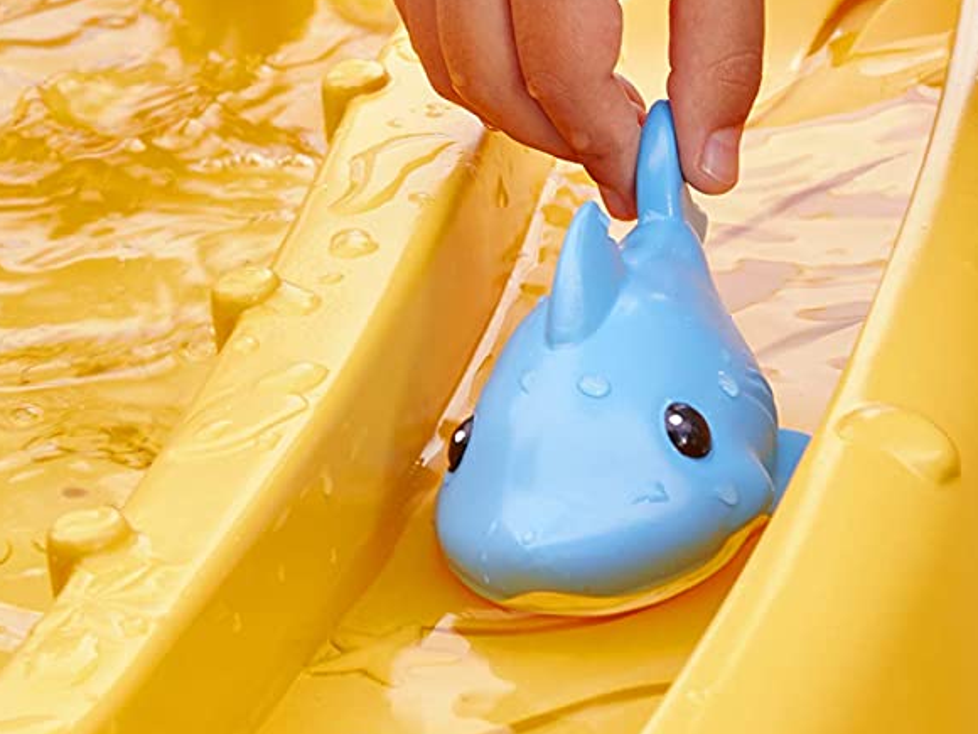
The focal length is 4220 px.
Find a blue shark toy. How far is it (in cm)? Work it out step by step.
Pixel: (616, 420)
Edge pixels: (555, 608), (666, 107)
Apparent size = √((666 − 555)² + (608 − 107)²) = 513 px
Actual size ≈ 9.0 cm
Depth = focal length × actual size / apparent size = 4220 × 9.0 / 513 = 74.0 cm
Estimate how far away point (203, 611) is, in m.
0.703
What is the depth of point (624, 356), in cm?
74.1
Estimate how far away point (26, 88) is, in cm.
109.3
